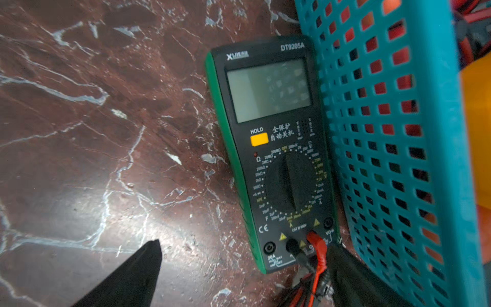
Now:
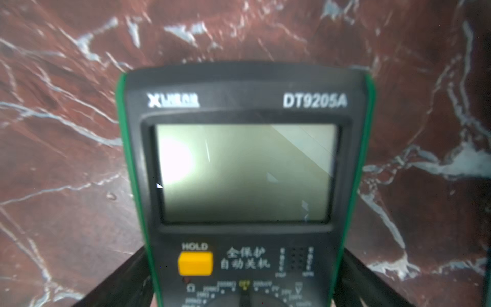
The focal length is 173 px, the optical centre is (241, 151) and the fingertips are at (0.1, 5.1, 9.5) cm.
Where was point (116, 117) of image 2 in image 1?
[81, 81]
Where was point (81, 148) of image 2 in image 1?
[51, 104]
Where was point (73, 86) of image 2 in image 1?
[47, 61]
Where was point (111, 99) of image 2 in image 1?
[77, 70]
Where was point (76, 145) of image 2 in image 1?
[46, 102]
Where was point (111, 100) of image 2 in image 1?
[77, 70]
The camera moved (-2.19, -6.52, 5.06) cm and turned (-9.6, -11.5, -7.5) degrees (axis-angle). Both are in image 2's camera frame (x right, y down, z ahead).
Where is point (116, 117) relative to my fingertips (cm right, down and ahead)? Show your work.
Match in image 1: (81, 81)
Lens distortion: small, but non-square pixels can throw off triangulation
Estimated depth: about 8.0 cm
Right of the camera = (x - centre x) * depth / focal length = (116 - 241) * 8.0 / 173 = -5.8 cm
Down from the camera = (y - centre y) * depth / focal length = (117 - 151) * 8.0 / 173 = -1.6 cm
From the fingertips = (right, down, depth) - fingertips = (-5.8, -1.6, 8.0) - (0.1, 5.1, 9.5) = (-5.9, -6.7, -1.5) cm
Between the fingers? no
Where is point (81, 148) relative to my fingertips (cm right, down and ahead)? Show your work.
Match in image 1: (51, 104)
Lens distortion: small
With the camera's turn undone = (51, 104) rotated by (9.6, 11.5, 7.5) degrees = (113, 62)
Disparity in y = 62 - 148 = -86 px
Pixels from centre = 62 - 151 = -89 px
Depth = (focal length * move down - pixels from centre * move ahead) / disparity = (173 * (-6.52) - (-89) * 5.06) / (-86) = (-1127.96 - (-450.34)) / (-86) = -677.62 / (-86) = 7.9 cm
Right of the camera = (x - centre x) * depth / focal length = (81 - 241) * 7.9 / 173 = -7.3 cm
Down from the camera = (y - centre y) * depth / focal length = (148 - 151) * 7.9 / 173 = -0.1 cm
From the fingertips = (right, down, depth) - fingertips = (-7.3, -0.1, 7.9) - (0.1, 5.1, 9.5) = (-7.4, -5.2, -1.6) cm
Between the fingers? no
